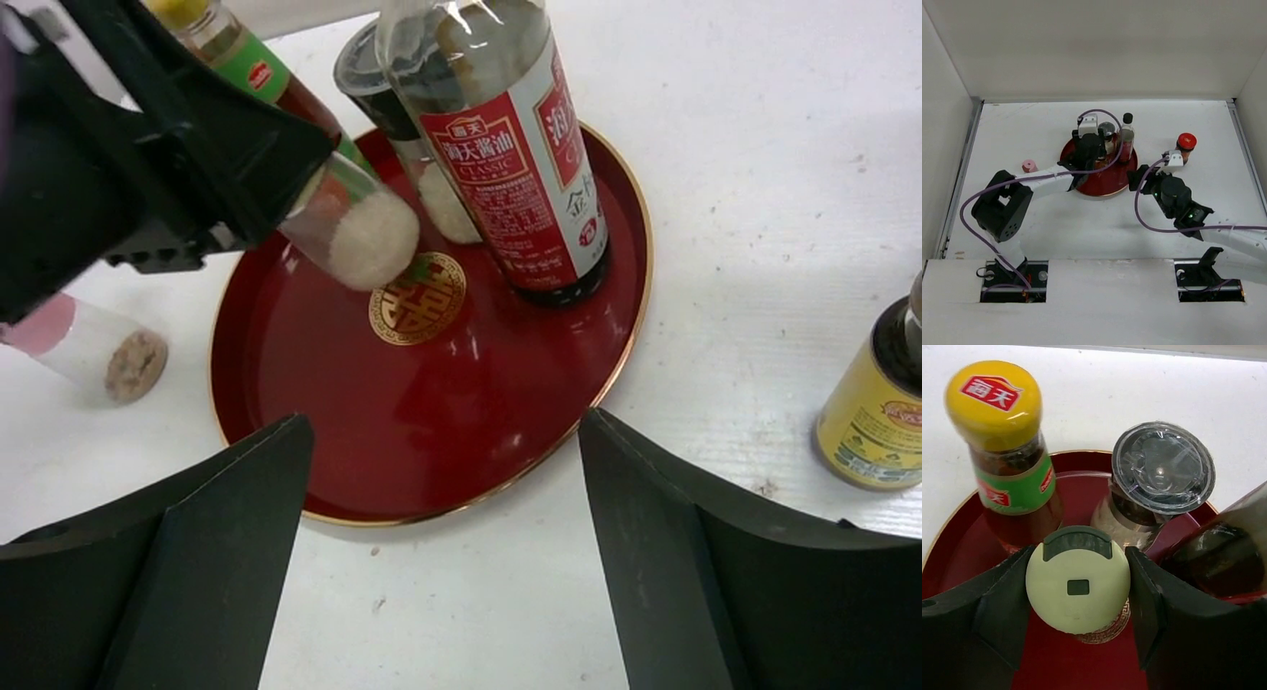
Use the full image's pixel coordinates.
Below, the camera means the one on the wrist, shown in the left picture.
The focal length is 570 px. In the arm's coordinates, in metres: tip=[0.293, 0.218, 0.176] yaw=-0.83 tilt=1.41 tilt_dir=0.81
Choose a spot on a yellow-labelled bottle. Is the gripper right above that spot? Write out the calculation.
Yellow-labelled bottle: pixel (879, 410)
Spot straight below the gripper: (579, 538)
Error right in the image ≈ 0.117 m
Error up in the image ≈ 0.014 m
Image right, in the arm's axes = (cos(yaw), sin(yaw)) = (cos(-0.83), sin(-0.83)) = (0.675, -0.738)
Image up, in the arm's axes = (-sin(yaw), cos(yaw)) = (0.738, 0.675)
Move = error right × image right + error up × image up = 0.117 × (0.675, -0.738) + 0.014 × (0.738, 0.675) = (0.089, -0.077) m
Target = tip + move = (0.293, 0.218) + (0.089, -0.077) = (0.382, 0.141) m
Distance to move = √(0.089² + (-0.077)²) = 0.118 m
Lined up (within 0.02 m)? 0.118 ≥ 0.02, so no
